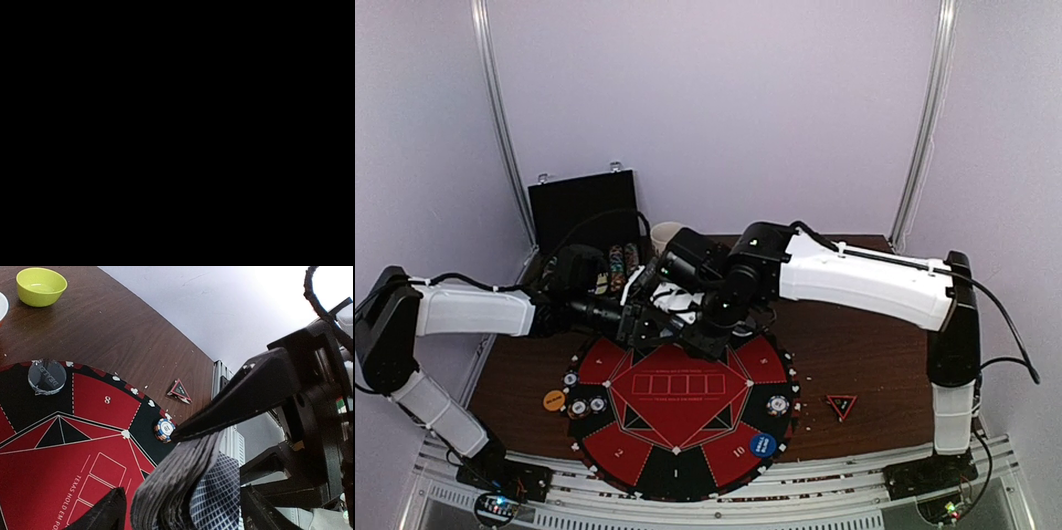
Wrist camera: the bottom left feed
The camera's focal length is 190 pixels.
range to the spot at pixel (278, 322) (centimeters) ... 59.1
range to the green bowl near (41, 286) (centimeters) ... 26.9
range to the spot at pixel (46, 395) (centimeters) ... 21.5
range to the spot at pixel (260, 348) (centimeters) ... 67.5
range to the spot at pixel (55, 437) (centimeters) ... 19.9
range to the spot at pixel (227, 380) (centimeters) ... 67.4
